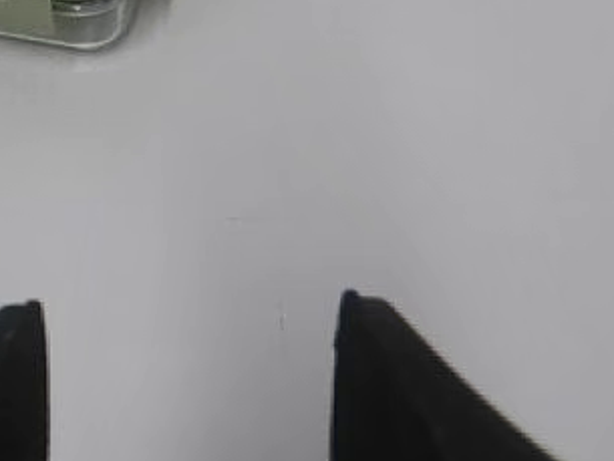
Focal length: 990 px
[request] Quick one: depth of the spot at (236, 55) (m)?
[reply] 0.45
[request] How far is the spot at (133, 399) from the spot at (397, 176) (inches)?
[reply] 6
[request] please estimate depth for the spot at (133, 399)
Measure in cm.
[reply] 36
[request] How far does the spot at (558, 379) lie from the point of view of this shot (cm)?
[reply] 38
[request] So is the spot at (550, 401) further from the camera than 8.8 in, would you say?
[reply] Yes.
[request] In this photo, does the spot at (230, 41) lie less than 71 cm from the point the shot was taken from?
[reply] Yes.
